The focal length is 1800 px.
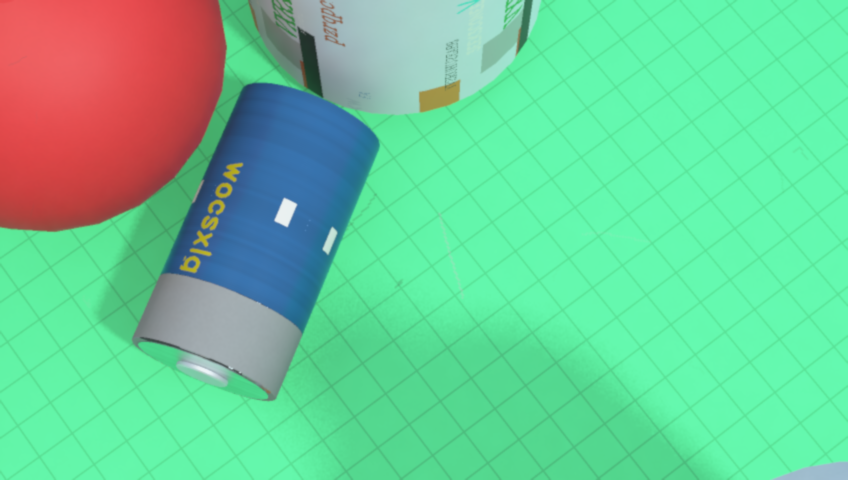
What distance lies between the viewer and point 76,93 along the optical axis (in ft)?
1.14

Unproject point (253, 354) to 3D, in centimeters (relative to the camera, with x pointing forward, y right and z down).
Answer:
(36.9, -3.5, 2.3)

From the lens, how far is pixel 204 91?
0.37 metres

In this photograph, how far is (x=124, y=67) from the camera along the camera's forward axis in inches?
13.82

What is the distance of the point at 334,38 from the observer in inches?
14.62

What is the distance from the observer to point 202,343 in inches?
14.40

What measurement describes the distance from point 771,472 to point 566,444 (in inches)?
1.77

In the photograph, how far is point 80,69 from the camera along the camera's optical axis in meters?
0.35

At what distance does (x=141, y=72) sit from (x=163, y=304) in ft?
0.16

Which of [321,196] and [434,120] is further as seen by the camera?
[434,120]

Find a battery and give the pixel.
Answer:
(258,241)

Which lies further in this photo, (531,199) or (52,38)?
(531,199)

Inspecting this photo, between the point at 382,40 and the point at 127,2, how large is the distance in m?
0.05

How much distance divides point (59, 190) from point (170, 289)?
0.104ft

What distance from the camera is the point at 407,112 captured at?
408 mm

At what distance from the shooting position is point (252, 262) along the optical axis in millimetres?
371

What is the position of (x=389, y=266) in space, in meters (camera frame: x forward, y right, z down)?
(0.405, -0.008, 0.006)

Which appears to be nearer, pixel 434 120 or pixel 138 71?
pixel 138 71
